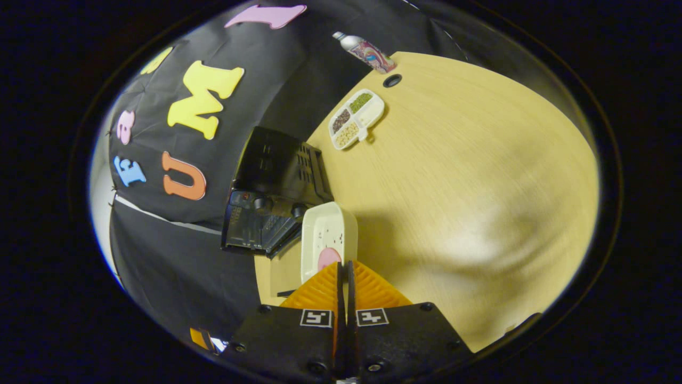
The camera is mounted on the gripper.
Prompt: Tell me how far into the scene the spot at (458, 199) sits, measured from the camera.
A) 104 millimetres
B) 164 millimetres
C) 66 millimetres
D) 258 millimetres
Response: B) 164 millimetres

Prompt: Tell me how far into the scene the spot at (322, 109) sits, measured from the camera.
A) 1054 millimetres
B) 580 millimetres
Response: B) 580 millimetres

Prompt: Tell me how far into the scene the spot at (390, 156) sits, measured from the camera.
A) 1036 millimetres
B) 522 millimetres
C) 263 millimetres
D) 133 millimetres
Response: C) 263 millimetres

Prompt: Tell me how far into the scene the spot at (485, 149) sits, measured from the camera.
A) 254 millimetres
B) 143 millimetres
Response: B) 143 millimetres

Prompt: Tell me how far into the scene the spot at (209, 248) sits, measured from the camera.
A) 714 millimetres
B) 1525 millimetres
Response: A) 714 millimetres

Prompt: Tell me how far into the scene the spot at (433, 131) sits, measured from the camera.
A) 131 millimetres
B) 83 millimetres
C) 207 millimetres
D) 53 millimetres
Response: C) 207 millimetres

